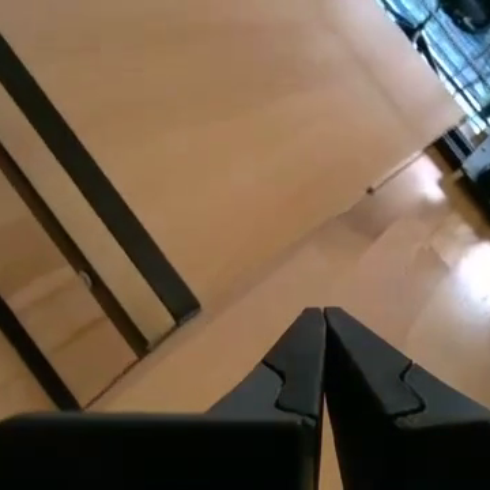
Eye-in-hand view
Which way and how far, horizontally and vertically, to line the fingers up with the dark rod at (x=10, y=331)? Jog 0.178 metres left and 0.085 metres down.
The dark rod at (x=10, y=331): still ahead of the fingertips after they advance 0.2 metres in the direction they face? No.
